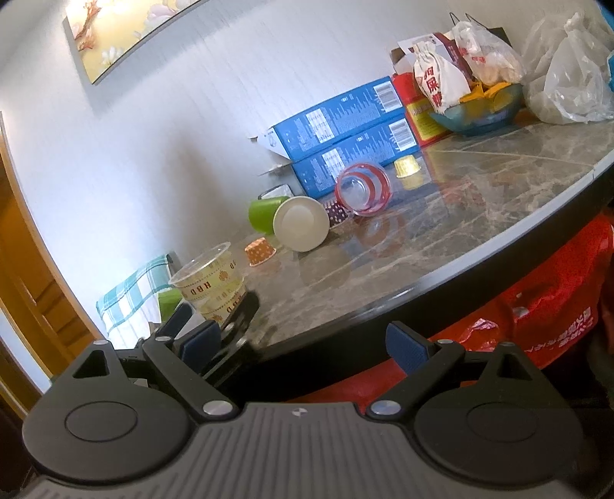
Operator: Using depth, how far is the spot at pixel (356, 242) from the spot at pixel (271, 29)?
a. 1457 millimetres
b. 879 millimetres
c. 320 millimetres
d. 530 millimetres
Robot: b. 879 millimetres
Operator: Of the spot at pixel (268, 219) and the spot at pixel (431, 303), which is a longer way from the camera?
a. the spot at pixel (431, 303)
b. the spot at pixel (268, 219)
Robot: b. the spot at pixel (268, 219)
Operator: From the camera, how far is the spot at pixel (280, 141)?
a. 240 millimetres
b. 629 millimetres
c. 148 millimetres
d. 388 millimetres
Robot: b. 629 millimetres
Operator: Is the spot at pixel (502, 83) nearer to the camera than the spot at pixel (356, 242), or the other way round?
a. the spot at pixel (502, 83)
b. the spot at pixel (356, 242)
Robot: b. the spot at pixel (356, 242)
